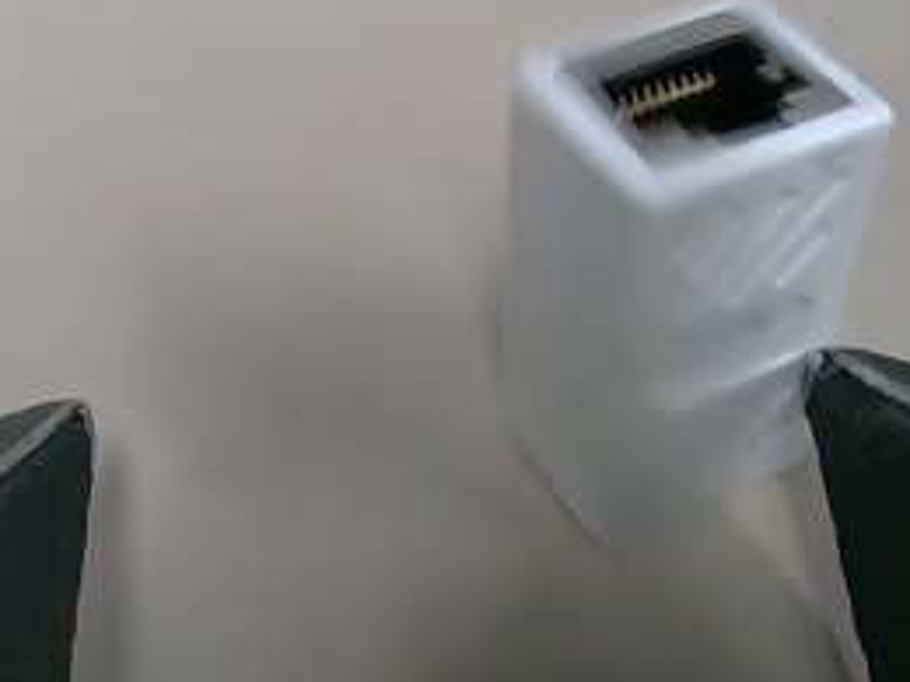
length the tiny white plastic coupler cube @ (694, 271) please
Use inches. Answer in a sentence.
I make the tiny white plastic coupler cube @ (694, 271) about 1.5 inches.
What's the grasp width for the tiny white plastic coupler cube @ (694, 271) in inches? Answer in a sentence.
I'd put it at 1.0 inches.
